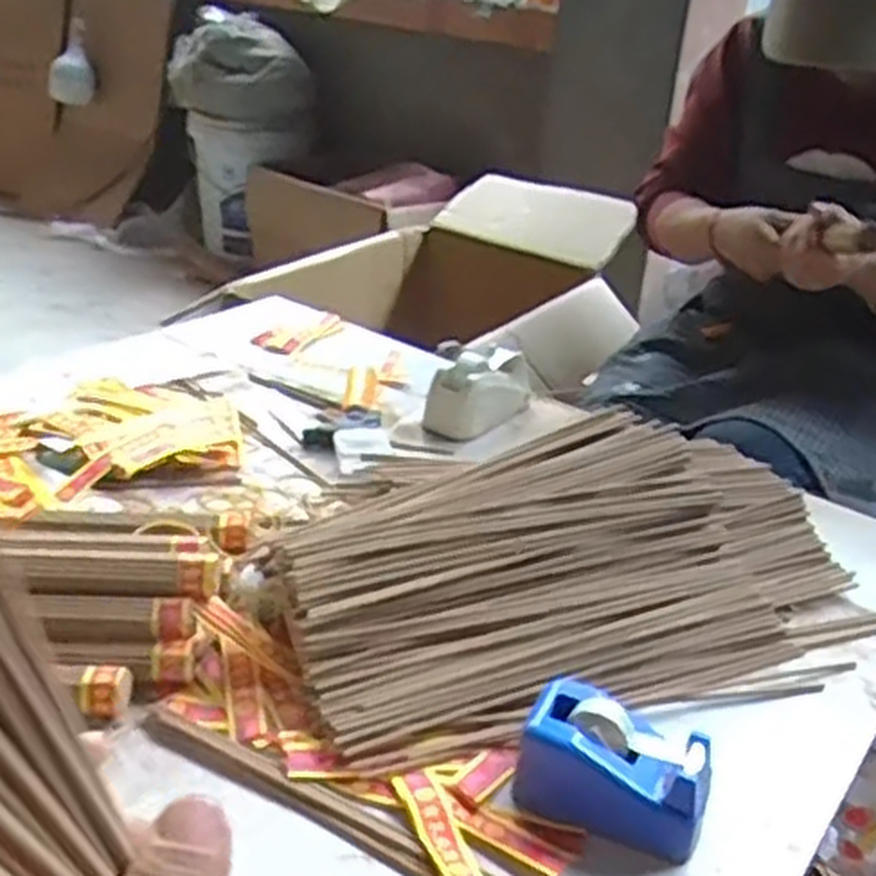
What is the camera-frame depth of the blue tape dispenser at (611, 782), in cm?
53.2
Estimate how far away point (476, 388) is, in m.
0.915
